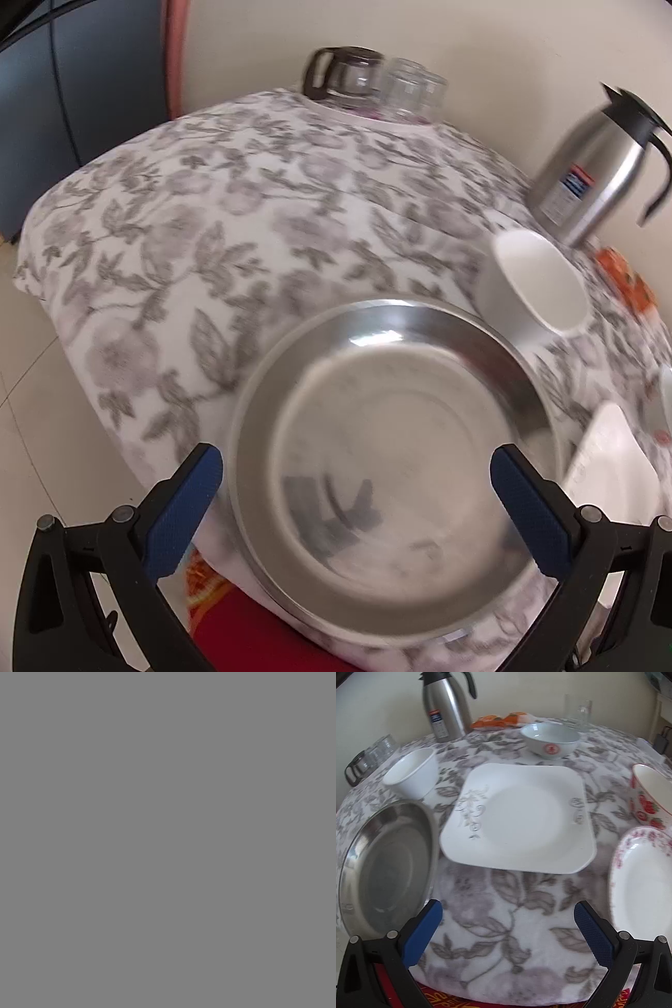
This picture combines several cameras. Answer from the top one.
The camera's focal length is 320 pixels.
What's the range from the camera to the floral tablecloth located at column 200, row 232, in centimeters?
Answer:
26.4cm
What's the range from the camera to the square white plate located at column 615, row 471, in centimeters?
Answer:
20.8cm
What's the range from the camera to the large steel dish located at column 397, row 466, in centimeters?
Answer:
19.7cm
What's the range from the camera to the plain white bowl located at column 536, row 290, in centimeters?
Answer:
28.5cm
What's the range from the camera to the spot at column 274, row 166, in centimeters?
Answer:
32.7cm
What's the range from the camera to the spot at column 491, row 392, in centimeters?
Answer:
23.4cm
